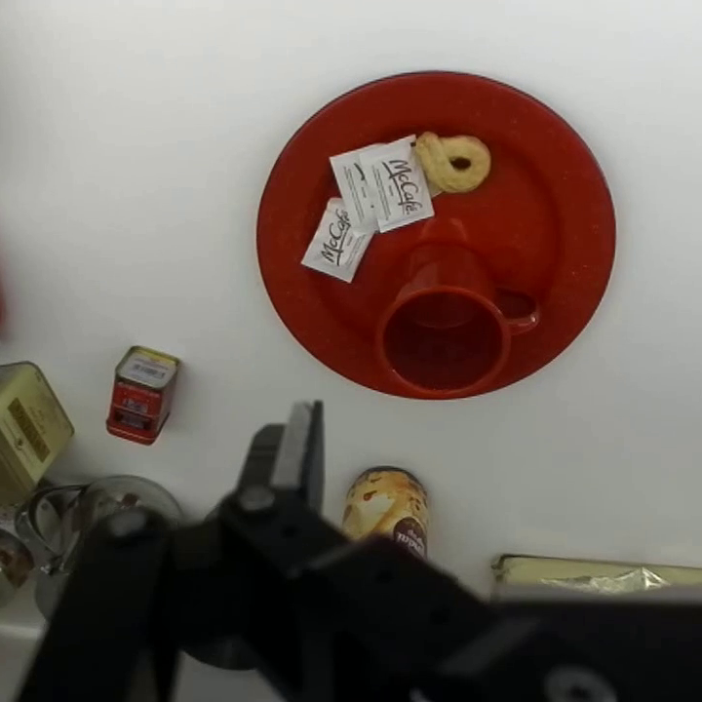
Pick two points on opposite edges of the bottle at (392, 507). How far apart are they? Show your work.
Real span ≈ 7.2 cm
Opposite edges: (346, 496), (429, 516)
Apparent span = sqrt((429 - 346)^2 + (516 - 496)^2) = 85 px
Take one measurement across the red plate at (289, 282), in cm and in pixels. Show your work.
Real span ≈ 24.6 cm
Opposite edges: (257, 234), (614, 234)
Apparent span = 614 - 257 = 357 px
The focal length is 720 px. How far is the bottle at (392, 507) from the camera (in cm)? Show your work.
Depth = focal length * real span / apparent span = 720 * 7.2 / 85 = 61.0 cm
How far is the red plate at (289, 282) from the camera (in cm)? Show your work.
Depth = focal length * real span / apparent span = 720 * 24.6 / 357 = 49.6 cm
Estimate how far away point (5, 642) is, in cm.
67.7
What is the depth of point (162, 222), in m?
0.527
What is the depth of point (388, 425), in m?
0.611
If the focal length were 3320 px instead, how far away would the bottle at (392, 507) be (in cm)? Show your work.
Depth = focal length * real span / apparent span = 3320 * 7.2 / 85 = 281.2 cm
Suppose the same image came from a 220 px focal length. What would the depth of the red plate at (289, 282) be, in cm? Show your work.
Depth = focal length * real span / apparent span = 220 * 24.6 / 357 = 15.2 cm
